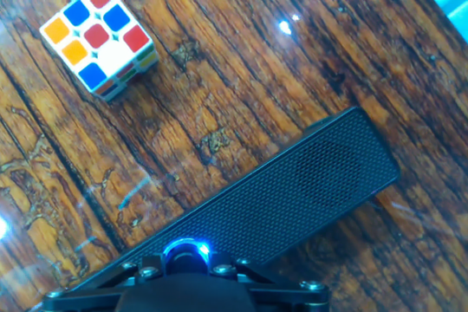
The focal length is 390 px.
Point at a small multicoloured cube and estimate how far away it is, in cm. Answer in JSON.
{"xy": [95, 34], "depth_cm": 26.6}
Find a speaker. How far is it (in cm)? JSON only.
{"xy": [335, 167], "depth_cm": 27.1}
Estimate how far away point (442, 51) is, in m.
0.322
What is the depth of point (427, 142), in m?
0.324
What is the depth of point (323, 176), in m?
0.270
